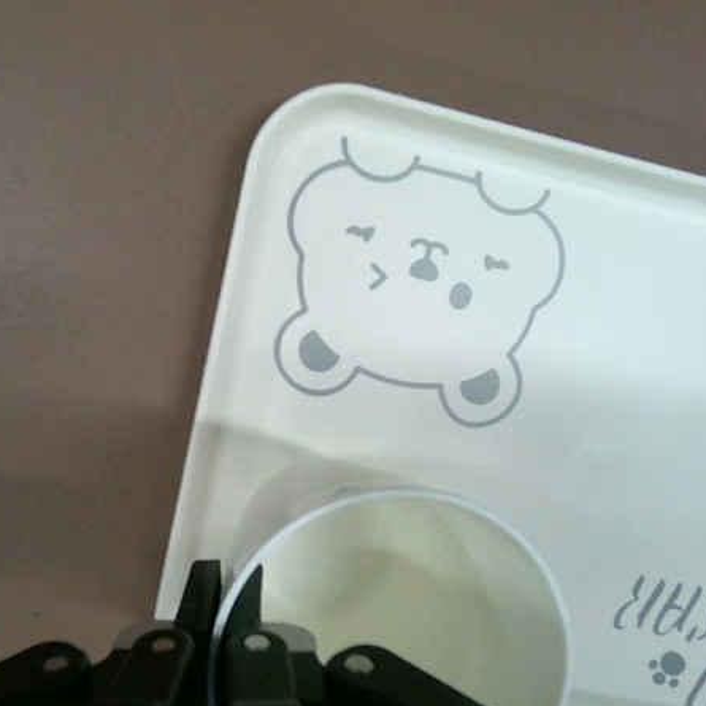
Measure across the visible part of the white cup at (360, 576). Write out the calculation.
True span ≈ 10.5 cm
Edge pixels: (237, 541), (568, 635)
Span in pixels = √((568 - 237)² + (635 - 541)²) = 344 px
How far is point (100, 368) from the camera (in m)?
0.218
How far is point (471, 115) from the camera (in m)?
0.210
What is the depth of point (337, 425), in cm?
22.3
